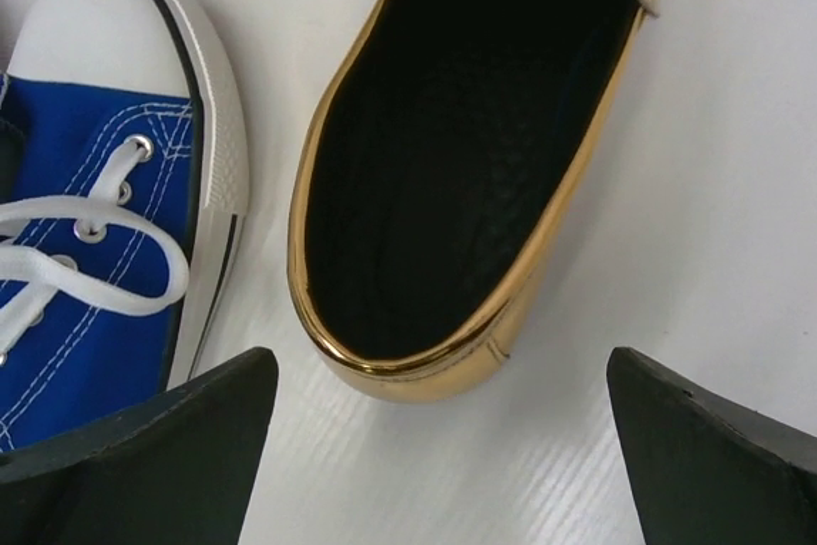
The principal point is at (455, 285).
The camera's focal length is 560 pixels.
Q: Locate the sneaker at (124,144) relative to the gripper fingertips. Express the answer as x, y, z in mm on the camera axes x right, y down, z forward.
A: (-109, -68, 40)
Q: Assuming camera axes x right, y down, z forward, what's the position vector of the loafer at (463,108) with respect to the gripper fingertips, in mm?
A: (7, -88, 64)
